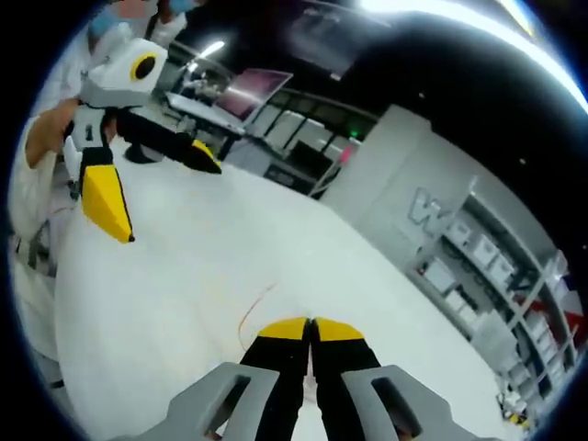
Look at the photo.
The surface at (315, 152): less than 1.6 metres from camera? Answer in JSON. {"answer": false}
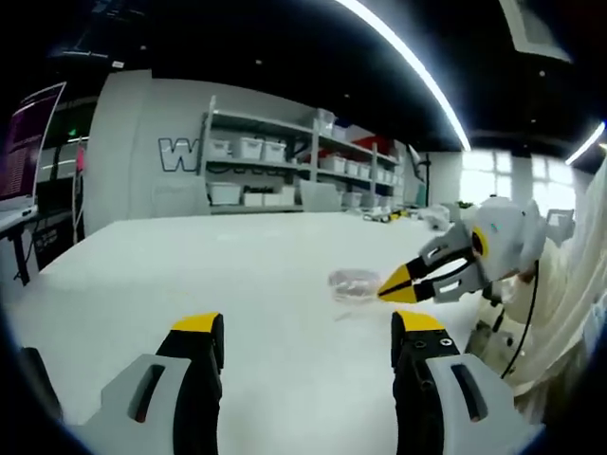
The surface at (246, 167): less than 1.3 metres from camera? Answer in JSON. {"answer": false}
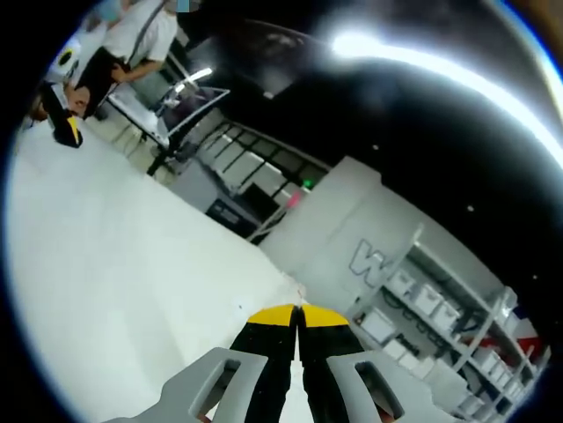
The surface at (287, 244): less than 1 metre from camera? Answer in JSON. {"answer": false}
